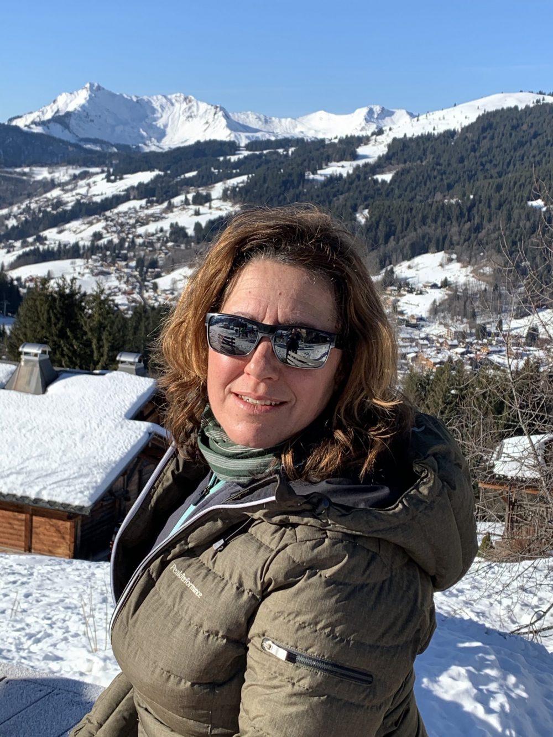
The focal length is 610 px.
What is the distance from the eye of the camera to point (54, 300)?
27.8m

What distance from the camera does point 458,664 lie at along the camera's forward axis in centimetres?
500

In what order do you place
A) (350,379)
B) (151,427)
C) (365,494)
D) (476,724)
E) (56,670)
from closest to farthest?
(365,494)
(350,379)
(476,724)
(56,670)
(151,427)

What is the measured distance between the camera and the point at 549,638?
304 inches

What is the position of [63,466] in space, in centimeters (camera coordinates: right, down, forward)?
(-419, 192, 1208)

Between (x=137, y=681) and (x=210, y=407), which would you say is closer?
(x=137, y=681)

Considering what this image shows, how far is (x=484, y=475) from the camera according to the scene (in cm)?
872

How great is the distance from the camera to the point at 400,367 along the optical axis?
70.4 inches

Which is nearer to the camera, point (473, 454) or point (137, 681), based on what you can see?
point (137, 681)

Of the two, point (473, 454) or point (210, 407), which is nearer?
point (210, 407)

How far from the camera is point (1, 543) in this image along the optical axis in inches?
505

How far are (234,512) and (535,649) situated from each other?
6349 mm

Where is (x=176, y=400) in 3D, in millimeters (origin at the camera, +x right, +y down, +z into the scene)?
(-327, 105, 2010)

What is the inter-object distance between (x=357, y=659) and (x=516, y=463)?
788 centimetres

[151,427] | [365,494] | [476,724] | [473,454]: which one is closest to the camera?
[365,494]

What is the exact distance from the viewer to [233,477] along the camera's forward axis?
4.90 ft

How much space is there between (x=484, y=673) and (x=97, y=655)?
3.20 metres

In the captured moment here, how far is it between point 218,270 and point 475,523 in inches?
36.1

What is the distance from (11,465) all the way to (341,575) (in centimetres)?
1223

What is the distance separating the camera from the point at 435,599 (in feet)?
26.7

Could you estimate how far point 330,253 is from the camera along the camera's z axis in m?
1.47

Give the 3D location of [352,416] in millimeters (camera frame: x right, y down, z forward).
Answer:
(182, 114, 1468)

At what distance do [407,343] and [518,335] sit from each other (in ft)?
20.0
